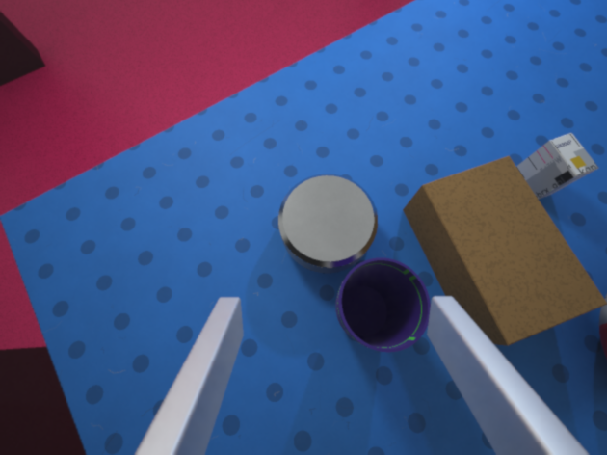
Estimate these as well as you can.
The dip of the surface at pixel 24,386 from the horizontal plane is 90°.
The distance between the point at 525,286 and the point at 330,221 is 15 cm.
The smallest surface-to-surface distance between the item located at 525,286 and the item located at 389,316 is 5 cm.
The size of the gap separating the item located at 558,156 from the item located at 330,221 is 16 cm.
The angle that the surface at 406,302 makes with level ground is 86°.
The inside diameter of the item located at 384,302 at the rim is 5 cm.
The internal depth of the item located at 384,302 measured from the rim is 8 cm.
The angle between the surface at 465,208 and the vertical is 90°.
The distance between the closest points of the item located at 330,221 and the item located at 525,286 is 3 cm.
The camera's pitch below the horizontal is 71°.
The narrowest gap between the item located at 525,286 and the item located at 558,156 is 4 cm.
